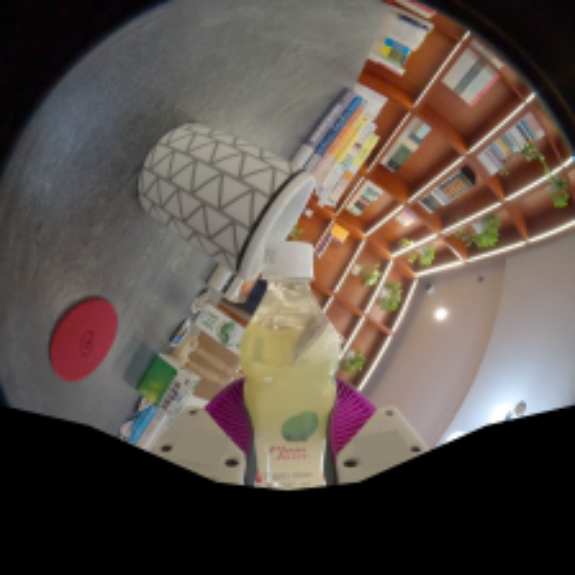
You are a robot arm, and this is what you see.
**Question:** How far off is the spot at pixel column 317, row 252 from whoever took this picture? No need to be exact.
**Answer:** 2.5 meters

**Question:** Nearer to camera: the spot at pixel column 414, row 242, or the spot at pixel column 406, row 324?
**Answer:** The spot at pixel column 414, row 242

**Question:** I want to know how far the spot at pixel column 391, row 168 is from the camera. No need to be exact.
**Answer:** 1.6 meters

